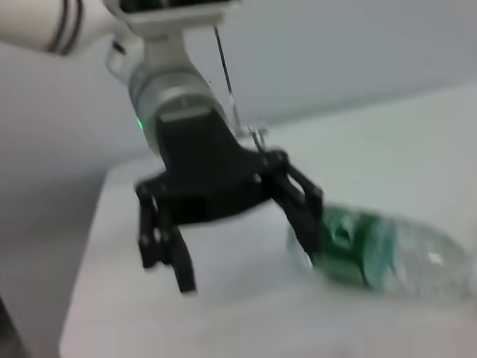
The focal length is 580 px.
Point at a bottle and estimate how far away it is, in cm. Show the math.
Pixel: (371, 251)
Edges: (389, 292), (404, 219)
Apparent size = √((404 − 389)² + (292 − 219)²) = 75 px
Real size ≈ 5.7 cm
Distance from the camera = focal length × real size / apparent size = 580 × 5.7 / 75 = 44.1 cm
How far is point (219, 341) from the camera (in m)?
0.45
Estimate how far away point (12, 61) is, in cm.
78.7
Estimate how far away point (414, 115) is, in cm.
81.7
